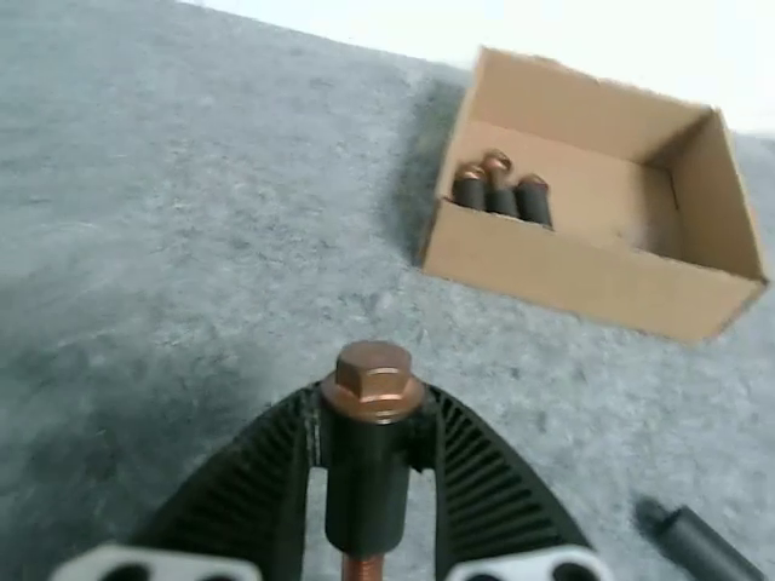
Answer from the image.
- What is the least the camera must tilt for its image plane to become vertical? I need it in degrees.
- ~50 deg
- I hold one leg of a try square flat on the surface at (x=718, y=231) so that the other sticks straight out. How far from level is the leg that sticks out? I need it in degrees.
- ~0 deg
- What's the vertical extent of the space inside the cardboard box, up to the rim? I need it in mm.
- ~48 mm
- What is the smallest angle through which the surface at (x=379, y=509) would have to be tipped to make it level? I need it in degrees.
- ~65 deg
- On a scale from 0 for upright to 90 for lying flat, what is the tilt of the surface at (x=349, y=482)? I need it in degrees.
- ~19 deg
